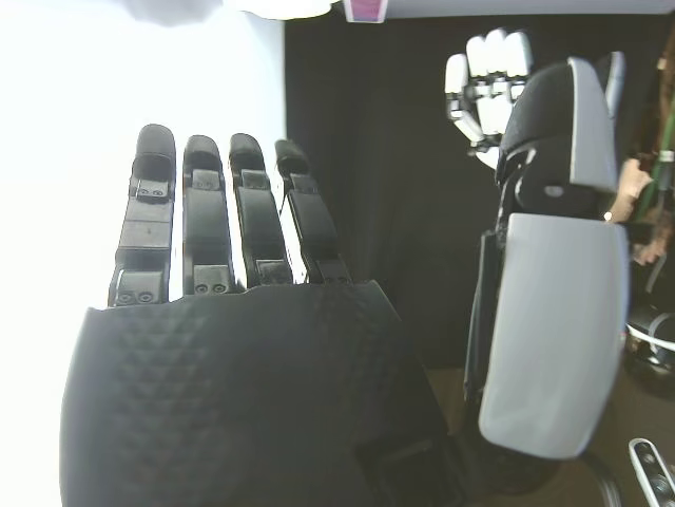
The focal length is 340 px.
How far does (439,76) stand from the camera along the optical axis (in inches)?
27.90
